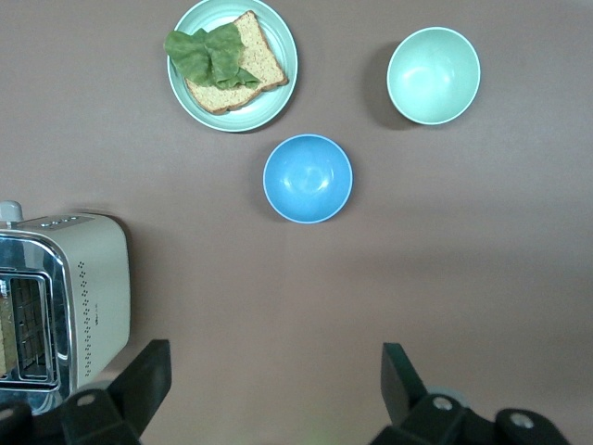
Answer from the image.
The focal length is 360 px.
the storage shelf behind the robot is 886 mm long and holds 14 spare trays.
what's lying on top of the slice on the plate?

a green leaf is lying on top of the slice of bread.

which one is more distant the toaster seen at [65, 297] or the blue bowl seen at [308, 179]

the blue bowl

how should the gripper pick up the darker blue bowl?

pinch it gently by the rim

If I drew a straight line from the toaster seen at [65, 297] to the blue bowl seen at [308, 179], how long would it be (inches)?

Looks like 14.9 inches.

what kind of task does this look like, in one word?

cooking

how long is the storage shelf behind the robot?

886 mm

